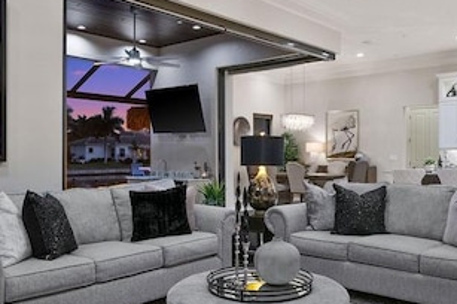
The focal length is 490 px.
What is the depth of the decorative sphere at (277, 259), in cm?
265.4
